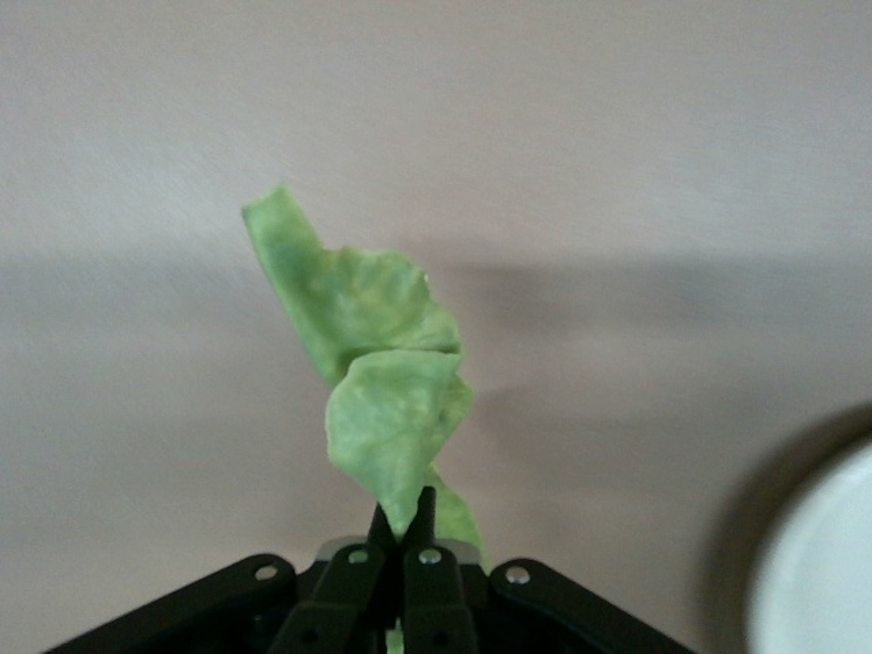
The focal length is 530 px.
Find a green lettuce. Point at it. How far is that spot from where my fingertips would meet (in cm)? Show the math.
Where the fingertips would meet: at (407, 532), depth ≈ 16.4 cm
Green lettuce: at (376, 337), depth ≈ 13.8 cm
Ahead = object depth - fingertip depth = 13.8 - 16.4 = -2.6 cm
Right of the fingertips ≈ -0.6 cm
Down from the fingertips ≈ -6.1 cm
Total distance = √(ahead² + right² + down²) = √((-2.6)² + (-0.6)² + (-6.1)²) = 6.7 cm
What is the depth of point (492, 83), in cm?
22.1
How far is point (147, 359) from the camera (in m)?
0.24
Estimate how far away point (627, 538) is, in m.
0.26
